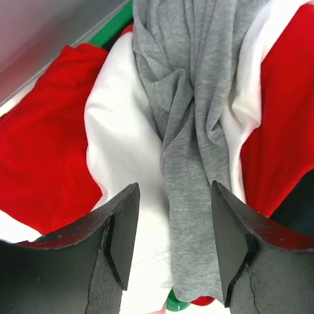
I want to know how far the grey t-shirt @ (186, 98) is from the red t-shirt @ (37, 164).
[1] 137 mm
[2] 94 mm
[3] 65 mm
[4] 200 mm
[1]
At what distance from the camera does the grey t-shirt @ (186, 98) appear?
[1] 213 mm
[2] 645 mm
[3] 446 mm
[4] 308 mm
[1]
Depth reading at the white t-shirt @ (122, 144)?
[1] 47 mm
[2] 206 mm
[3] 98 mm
[2]
